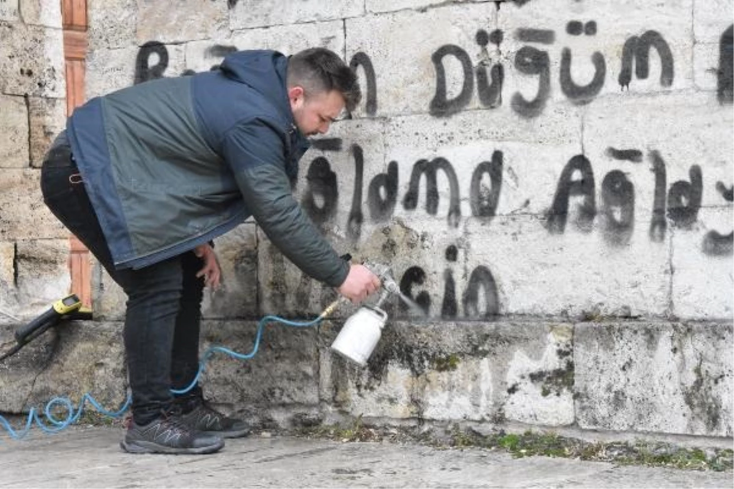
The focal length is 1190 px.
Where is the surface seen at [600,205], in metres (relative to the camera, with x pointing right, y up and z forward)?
(0.92, 0.15, 4.69)

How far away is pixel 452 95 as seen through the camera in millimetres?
4984

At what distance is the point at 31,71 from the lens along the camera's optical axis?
696 centimetres

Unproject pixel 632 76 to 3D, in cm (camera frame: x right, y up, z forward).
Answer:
(103, 65, 462)

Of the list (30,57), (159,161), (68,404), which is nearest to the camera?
(159,161)

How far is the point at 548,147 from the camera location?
4789mm

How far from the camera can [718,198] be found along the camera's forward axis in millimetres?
4461

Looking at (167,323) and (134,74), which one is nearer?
(167,323)

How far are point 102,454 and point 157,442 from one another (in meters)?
0.27

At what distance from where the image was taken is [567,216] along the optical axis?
15.6 ft

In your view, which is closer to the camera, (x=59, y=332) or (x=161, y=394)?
(x=161, y=394)

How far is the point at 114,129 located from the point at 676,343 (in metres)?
2.31

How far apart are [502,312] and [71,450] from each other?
1.89 meters

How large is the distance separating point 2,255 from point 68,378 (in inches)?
51.9

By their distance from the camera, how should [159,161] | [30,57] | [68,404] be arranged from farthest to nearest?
[30,57] > [68,404] > [159,161]

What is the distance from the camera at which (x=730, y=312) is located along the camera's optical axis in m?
4.45

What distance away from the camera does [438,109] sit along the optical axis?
5020 mm

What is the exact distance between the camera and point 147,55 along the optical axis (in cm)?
570

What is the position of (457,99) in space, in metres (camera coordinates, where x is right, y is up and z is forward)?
(0.38, 0.60, 4.98)

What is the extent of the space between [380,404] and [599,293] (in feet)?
3.49

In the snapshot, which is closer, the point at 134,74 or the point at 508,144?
the point at 508,144

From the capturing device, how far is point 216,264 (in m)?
5.27

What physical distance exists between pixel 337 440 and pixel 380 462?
0.53m
